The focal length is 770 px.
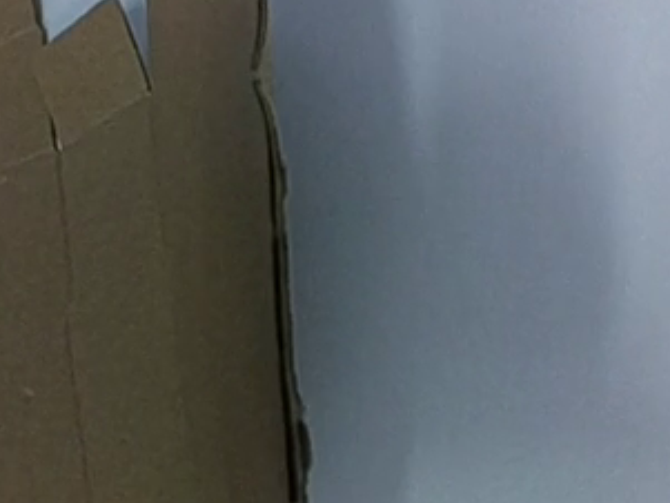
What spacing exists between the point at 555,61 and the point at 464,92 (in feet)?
0.098

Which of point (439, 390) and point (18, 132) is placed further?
point (18, 132)

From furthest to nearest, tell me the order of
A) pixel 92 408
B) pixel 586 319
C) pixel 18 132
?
pixel 18 132
pixel 92 408
pixel 586 319

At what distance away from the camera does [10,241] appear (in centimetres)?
25.1

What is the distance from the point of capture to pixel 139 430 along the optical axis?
226 mm

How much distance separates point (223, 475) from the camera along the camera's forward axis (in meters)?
0.216

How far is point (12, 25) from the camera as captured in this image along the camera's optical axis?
272mm

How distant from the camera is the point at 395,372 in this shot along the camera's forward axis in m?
0.215

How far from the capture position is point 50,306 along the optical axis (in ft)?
0.794

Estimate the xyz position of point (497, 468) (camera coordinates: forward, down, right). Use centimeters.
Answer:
(20.3, 6.0, 4.5)

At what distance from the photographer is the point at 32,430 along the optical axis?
0.235 metres

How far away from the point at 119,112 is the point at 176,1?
4.5 cm

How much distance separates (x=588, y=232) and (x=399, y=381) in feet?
0.226

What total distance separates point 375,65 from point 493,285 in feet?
0.259

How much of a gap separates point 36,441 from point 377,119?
0.151 m

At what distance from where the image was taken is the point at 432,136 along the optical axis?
22.7cm

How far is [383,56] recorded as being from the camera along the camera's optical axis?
237 millimetres

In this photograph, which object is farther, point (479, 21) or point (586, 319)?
point (479, 21)

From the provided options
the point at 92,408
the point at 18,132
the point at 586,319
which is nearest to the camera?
the point at 586,319

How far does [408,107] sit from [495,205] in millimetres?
41

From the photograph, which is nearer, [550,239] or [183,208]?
[550,239]

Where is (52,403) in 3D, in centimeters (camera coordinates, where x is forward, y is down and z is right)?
(23.5, 4.9, -9.2)

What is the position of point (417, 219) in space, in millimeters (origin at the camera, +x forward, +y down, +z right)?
(223, -9, 24)
